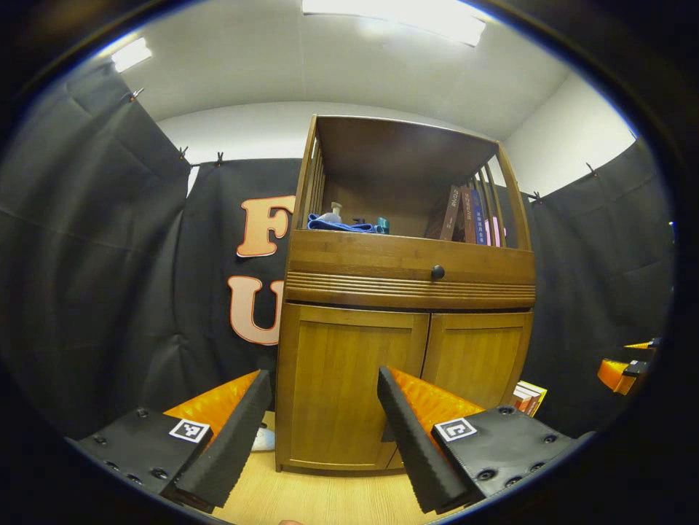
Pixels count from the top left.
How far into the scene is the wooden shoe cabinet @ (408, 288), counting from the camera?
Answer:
It's roughly 0.438 m from the lens.
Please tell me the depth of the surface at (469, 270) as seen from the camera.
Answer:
Roughly 0.452 m.
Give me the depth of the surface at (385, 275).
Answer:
It's roughly 0.443 m from the lens.
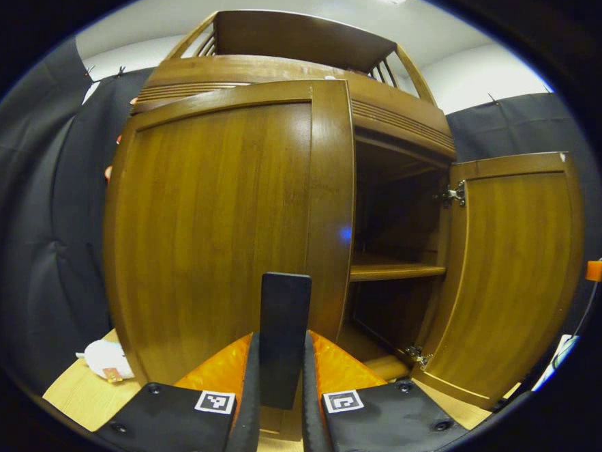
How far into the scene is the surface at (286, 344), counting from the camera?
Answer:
It's roughly 0.129 m from the lens.
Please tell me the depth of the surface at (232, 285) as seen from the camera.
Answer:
Roughly 0.180 m.
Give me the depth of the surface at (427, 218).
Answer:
It's roughly 0.407 m from the lens.
